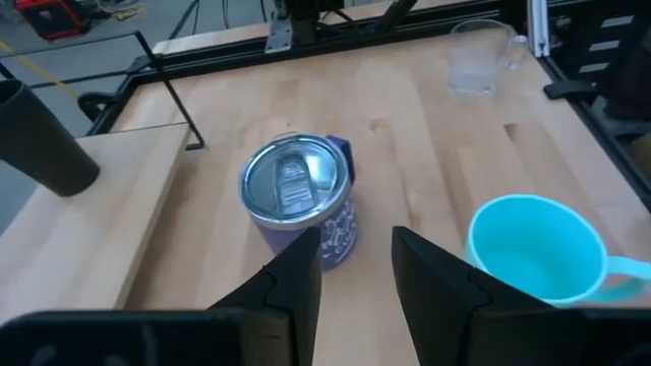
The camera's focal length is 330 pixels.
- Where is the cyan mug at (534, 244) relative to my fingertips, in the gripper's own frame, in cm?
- right by 16.7 centimeters; down by 8.7 centimeters; forward by 15.1 centimeters
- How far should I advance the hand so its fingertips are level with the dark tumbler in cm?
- 25.9 centimeters
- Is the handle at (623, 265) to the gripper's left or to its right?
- right
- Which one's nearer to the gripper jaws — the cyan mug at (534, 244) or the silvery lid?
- the silvery lid
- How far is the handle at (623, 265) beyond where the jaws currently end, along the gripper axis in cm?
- 9.4 centimeters
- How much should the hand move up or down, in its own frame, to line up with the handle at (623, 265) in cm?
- down by 7.1 centimeters
